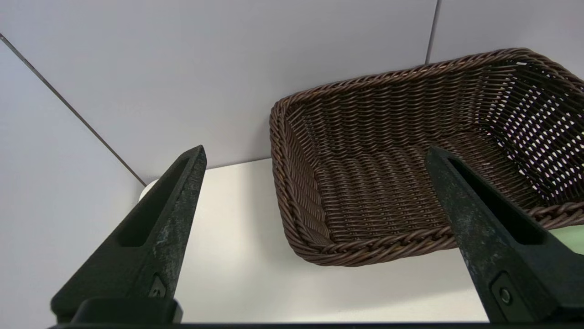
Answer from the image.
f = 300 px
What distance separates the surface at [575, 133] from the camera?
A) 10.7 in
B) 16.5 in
A
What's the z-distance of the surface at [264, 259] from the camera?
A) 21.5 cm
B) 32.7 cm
B
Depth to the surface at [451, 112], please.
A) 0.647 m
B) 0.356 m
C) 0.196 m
B
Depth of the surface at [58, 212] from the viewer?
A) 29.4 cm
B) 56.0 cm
A
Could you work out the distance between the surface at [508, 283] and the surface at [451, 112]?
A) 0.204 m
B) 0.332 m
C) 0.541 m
B
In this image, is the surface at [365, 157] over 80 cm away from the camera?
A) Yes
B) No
B
